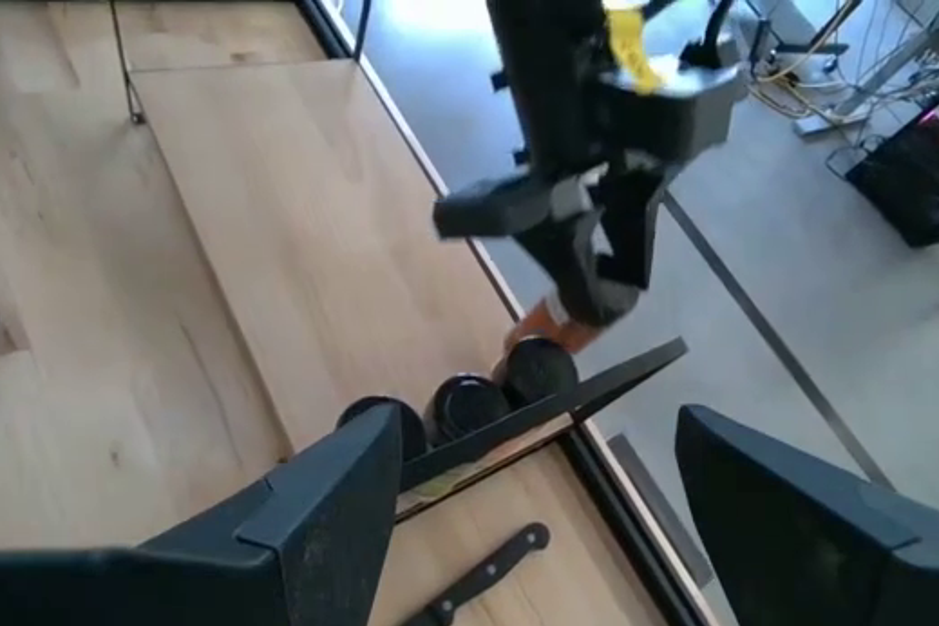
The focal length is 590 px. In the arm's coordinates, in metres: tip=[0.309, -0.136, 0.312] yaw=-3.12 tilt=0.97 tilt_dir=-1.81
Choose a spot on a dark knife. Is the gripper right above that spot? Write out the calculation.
Dark knife: pixel (429, 623)
Spot straight below the gripper: (321, 616)
Error right in the picture ≈ 0.068 m
Error up in the picture ≈ -0.001 m
Picture right, in the arm's axes = (cos(yaw), sin(yaw)) = (cos(-3.12), sin(-3.12)) = (-1.000, -0.022)
Picture up, in the arm's axes = (-sin(yaw), cos(yaw)) = (0.022, -1.000)
Move = error right × picture right + error up × picture up = 0.068 × (-1.000, -0.022) + (-0.001) × (0.022, -1.000) = (-0.068, 0.000) m
Goal = tip + move = (0.309, -0.136) + (-0.068, 0.000) = (0.241, -0.136) m
Distance to move = √((-0.068)² + 0.000²) = 0.068 m
Lined up (within 0.02 m)? 0.068 ≥ 0.02, so no
